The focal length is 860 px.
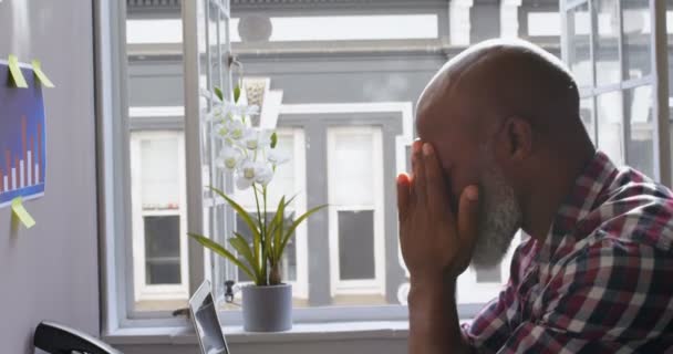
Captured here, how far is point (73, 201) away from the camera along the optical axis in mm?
2057

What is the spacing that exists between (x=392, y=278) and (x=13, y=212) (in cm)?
517

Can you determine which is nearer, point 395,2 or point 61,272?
point 61,272

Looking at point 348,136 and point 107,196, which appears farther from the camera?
point 348,136

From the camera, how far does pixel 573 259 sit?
37.0 inches

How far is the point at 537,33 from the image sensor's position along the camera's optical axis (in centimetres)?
611

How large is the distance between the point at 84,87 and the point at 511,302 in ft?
4.43

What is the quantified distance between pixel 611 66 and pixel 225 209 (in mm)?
1220

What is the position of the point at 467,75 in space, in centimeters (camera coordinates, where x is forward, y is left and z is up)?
(106, -16, 12)

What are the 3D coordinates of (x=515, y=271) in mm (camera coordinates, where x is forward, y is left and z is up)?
(1287, -266, -141)

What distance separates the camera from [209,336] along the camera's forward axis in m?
1.70

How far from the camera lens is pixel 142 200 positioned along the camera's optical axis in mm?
6574

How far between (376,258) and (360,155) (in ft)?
2.80

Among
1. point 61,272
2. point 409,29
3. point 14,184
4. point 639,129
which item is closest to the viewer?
point 14,184

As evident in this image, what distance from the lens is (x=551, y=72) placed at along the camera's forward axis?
1050mm

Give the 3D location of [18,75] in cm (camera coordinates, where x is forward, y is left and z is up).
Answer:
(158, 58, 18)

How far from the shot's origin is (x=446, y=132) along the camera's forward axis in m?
1.09

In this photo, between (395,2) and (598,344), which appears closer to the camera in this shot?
(598,344)

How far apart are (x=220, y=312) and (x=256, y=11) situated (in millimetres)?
3292

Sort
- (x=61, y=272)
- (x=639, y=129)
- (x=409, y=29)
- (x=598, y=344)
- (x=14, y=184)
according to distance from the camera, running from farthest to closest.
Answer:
(x=409, y=29)
(x=639, y=129)
(x=61, y=272)
(x=14, y=184)
(x=598, y=344)

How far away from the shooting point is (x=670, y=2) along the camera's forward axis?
2422mm

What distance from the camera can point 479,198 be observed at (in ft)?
3.60

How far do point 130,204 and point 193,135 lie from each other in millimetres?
303
